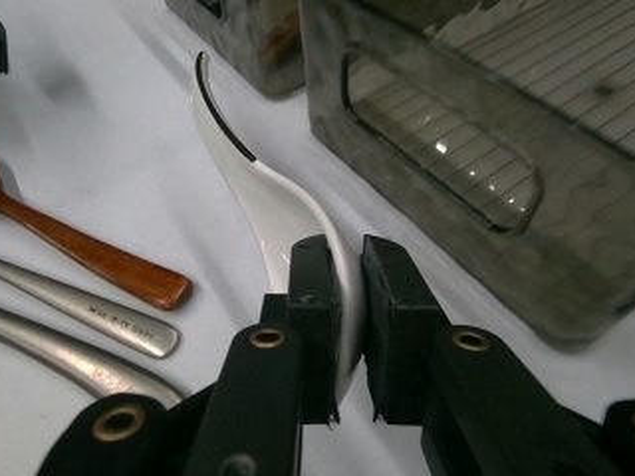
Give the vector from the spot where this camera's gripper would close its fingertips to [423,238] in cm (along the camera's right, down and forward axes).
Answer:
(3.8, -0.6, 6.1)

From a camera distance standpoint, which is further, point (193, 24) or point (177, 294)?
point (193, 24)

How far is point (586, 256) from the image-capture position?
0.375ft

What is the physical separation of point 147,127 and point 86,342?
0.122m

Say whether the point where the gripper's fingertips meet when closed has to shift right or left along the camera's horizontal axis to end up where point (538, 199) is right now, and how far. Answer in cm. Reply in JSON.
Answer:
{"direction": "right", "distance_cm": 5.4}

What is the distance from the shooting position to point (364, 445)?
13.2 cm

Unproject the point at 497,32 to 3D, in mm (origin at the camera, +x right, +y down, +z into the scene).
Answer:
(105, -120, 255)

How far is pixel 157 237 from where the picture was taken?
7.23 inches

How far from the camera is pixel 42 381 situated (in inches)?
5.86

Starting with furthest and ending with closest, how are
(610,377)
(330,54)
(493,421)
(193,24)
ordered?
1. (193,24)
2. (330,54)
3. (610,377)
4. (493,421)

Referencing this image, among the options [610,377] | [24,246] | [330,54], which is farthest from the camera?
[24,246]

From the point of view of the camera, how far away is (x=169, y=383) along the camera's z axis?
0.144 metres

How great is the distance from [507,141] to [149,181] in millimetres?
158

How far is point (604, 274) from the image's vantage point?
11.4 centimetres

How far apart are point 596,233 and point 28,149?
10.07 inches

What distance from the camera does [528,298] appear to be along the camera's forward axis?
0.142 metres

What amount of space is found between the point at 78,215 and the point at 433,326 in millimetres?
180

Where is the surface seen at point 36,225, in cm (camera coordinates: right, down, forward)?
(-12.0, -0.5, 17.9)

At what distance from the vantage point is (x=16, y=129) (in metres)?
0.235

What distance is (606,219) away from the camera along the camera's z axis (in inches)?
4.06

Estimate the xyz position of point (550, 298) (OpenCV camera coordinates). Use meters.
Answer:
(0.071, 0.019, 0.134)

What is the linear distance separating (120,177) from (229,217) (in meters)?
0.065

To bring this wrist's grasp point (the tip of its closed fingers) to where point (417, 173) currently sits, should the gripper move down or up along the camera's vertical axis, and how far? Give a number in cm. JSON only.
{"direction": "up", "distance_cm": 3.0}

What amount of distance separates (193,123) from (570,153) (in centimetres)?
18.1

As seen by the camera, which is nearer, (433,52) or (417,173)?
(433,52)

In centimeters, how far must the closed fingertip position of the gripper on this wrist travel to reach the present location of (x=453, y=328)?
4.5

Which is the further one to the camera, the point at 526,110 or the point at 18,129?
the point at 18,129
